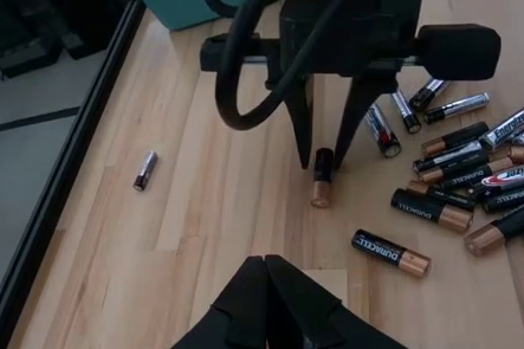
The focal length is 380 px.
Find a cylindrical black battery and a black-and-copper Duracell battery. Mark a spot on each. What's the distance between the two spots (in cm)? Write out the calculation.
Cylindrical black battery: at (468, 134), depth ~ 26.8 cm
Black-and-copper Duracell battery: at (374, 245), depth ~ 24.9 cm
Gap in the image plane ~ 10.7 cm
Depth gap = 26.8 - 24.9 = 1.9 cm
Straight-line distance = sqrt(gap in the image plane**2 + depth gap**2) = sqrt(10.7**2 + 1.9**2) = 10.9 cm
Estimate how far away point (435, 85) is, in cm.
29.6
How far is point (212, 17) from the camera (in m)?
0.48
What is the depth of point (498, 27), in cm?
31.4
